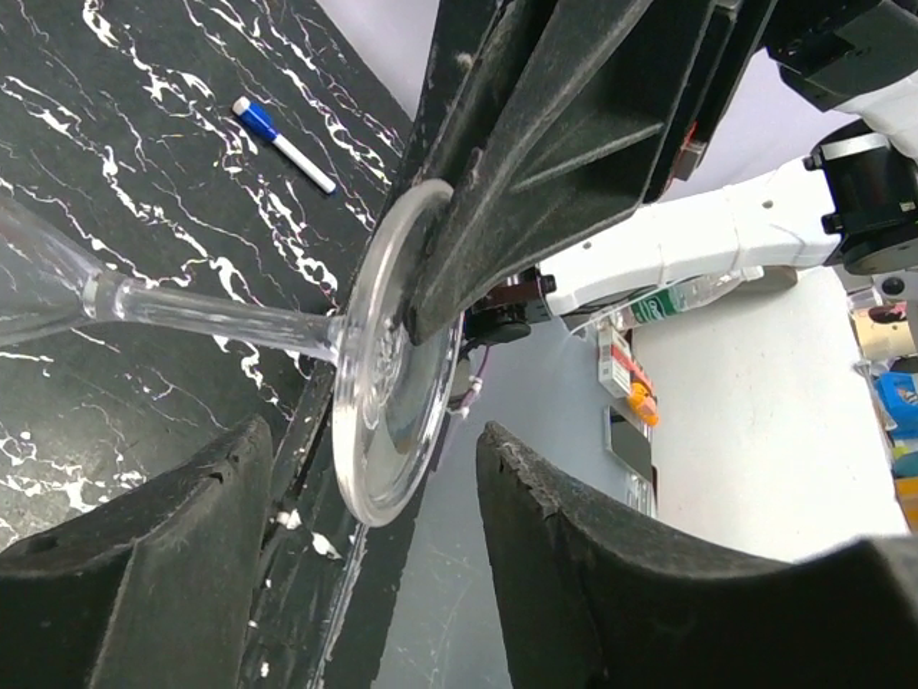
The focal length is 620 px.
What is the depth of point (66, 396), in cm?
34.1
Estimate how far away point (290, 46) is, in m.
0.565
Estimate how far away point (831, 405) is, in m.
2.193
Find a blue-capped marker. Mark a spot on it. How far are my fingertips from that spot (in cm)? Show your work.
Where the fingertips would meet: pixel (370, 424), depth ≈ 14.9 cm
Blue-capped marker: pixel (250, 114), depth ≈ 49.0 cm
Ahead = object depth - fingertip depth = 49.0 - 14.9 = 34.1 cm
Right of the fingertips ≈ -10.1 cm
Down from the fingertips ≈ -20.5 cm
Distance = sqrt(ahead^2 + right^2 + down^2) = sqrt(34.1^2 + (-10.1)^2 + (-20.5)^2) = 41.0 cm
